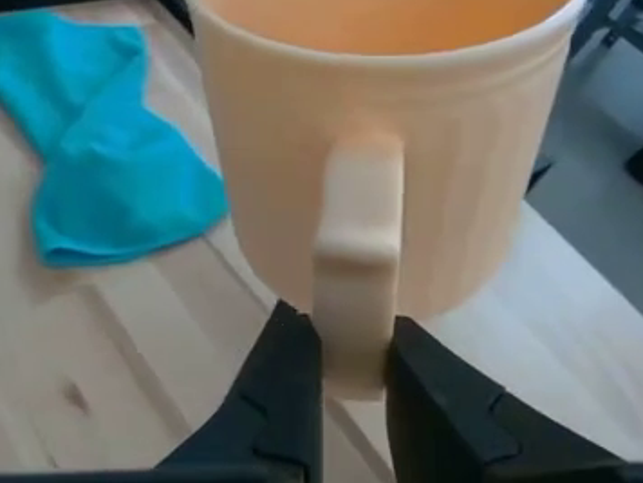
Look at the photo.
**Question:** Tell me the x, y and z of the handle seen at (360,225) as seen from the camera, in meters, with x right, y down, z forward.
**Answer:** (0.008, -0.003, 0.091)

**Question:** Hey, could you tell me where the mug sits relative to the gripper camera? Give me x, y, z in meters, with the axes defined as x right, y down, z forward.
**Answer:** (0.023, -0.058, 0.171)

